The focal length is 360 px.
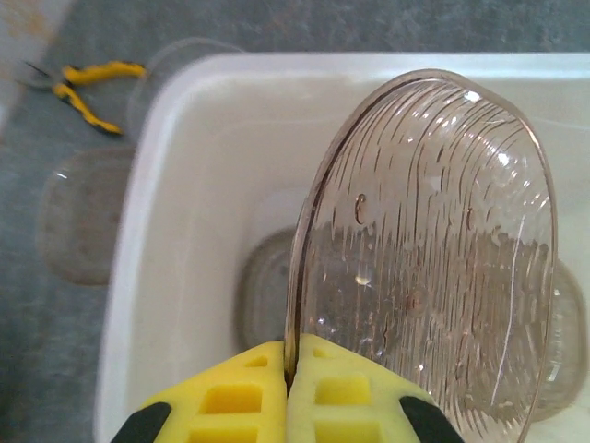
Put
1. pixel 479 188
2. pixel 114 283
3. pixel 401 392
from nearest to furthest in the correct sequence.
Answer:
pixel 401 392
pixel 479 188
pixel 114 283

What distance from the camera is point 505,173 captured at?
0.146 meters

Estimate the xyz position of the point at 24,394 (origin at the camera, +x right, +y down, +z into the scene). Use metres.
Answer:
(-0.263, 0.170, 0.355)

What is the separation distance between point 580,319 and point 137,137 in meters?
0.453

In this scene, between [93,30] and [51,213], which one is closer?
[51,213]

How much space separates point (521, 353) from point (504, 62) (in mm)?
140

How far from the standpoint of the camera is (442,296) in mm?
140

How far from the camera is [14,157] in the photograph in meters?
0.414

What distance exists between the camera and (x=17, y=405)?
1.157 ft

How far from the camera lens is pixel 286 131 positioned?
0.259 metres

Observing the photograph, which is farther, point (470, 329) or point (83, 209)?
point (83, 209)

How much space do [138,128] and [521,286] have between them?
389 millimetres

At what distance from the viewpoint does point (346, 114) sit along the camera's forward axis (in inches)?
9.16

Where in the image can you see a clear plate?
(433, 248)

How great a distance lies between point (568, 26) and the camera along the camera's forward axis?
1.214ft

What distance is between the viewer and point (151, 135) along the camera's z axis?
7.81 inches

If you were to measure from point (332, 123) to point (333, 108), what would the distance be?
0.062 ft

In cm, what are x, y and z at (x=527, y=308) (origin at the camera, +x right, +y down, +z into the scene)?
(10.0, 3.6, 15.1)
